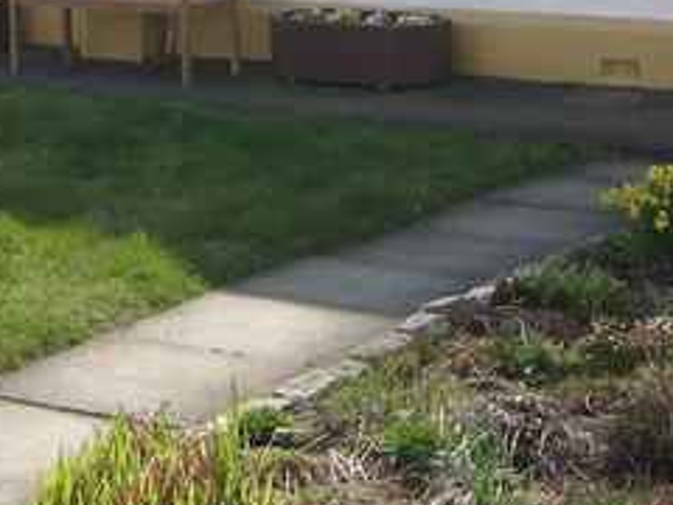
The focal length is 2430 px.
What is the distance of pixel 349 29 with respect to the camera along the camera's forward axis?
43.4 feet

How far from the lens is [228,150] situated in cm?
1116

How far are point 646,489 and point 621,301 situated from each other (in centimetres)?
176

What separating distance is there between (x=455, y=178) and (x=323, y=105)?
243 centimetres

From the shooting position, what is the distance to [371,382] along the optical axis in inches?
277

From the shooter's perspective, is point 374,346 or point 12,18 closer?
point 374,346

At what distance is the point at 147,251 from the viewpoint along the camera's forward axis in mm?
8983

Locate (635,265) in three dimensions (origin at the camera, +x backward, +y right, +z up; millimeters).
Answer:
(-8504, 1051, -45)

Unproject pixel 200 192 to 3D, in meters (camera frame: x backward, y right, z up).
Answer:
(-10.18, -0.57, 0.25)

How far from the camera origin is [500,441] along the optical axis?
631 cm

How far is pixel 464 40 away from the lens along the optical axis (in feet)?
44.4

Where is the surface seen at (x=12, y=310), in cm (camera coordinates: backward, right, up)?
(-807, -106, -19)

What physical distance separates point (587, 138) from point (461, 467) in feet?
18.6

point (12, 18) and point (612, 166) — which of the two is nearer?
point (612, 166)

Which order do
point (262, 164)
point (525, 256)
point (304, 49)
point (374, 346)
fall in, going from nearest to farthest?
point (374, 346) < point (525, 256) < point (262, 164) < point (304, 49)

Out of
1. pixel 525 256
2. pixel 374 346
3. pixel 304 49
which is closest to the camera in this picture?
pixel 374 346

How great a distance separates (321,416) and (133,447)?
1.09 m

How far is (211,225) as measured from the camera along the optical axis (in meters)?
9.46

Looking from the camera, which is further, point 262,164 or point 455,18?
point 455,18

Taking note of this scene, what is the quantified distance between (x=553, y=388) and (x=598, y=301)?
851 millimetres

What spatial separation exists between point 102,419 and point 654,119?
5.65 metres

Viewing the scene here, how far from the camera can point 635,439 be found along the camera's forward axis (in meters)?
6.29

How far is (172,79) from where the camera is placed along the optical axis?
13.9 meters
